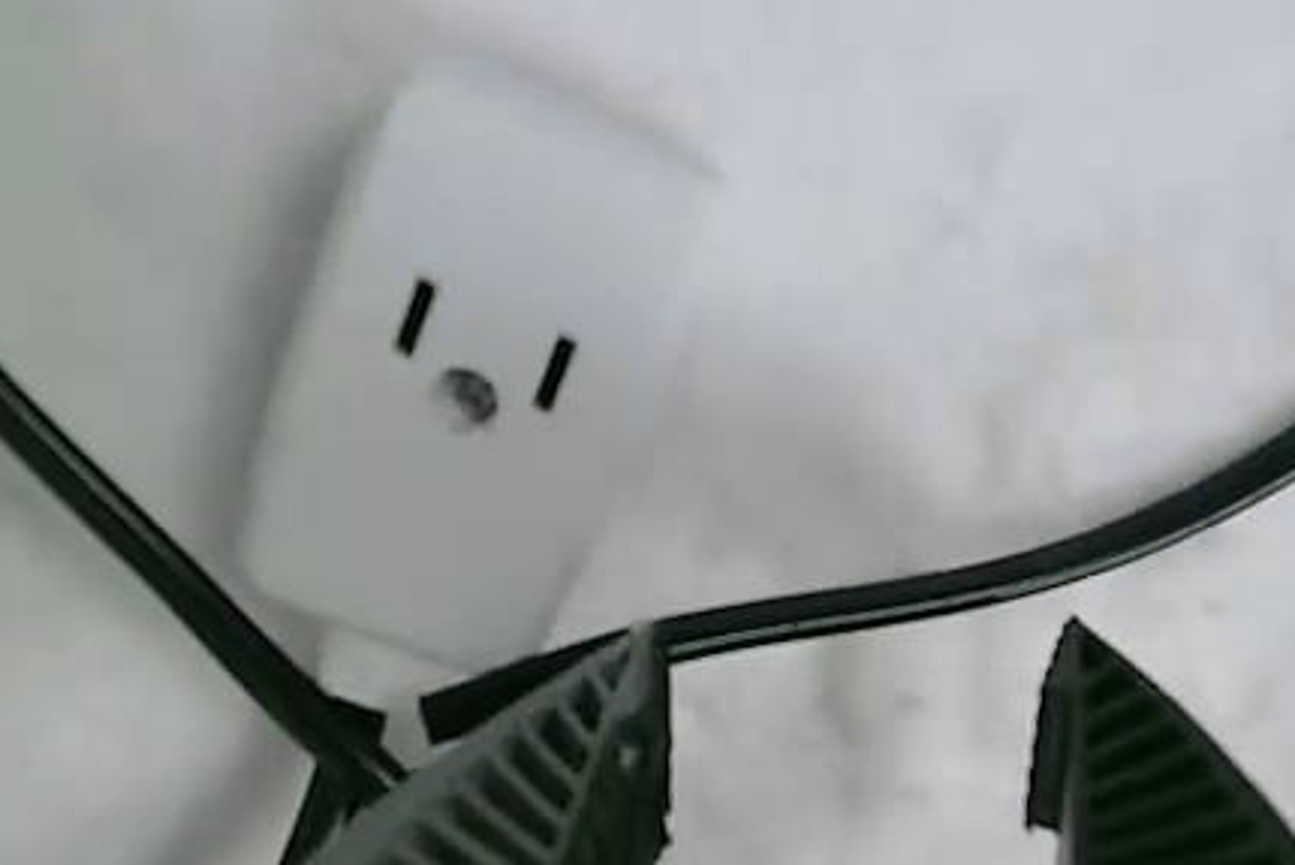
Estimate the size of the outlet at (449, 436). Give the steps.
True size ~ 4.8 cm
Edge pixels: (374, 630), (580, 99)
Size in the image = sqrt((580 - 374)**2 + (630 - 99)**2) = 570 px
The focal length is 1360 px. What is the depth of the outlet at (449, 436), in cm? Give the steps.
Depth = focal length * true size / size in the image = 1360 * 4.8 / 570 = 11.5 cm
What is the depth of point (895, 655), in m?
0.13
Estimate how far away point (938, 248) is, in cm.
12.4
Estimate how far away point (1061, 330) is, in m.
0.13
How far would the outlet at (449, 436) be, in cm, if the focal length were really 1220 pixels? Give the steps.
Depth = focal length * true size / size in the image = 1220 * 4.8 / 570 = 10.3 cm
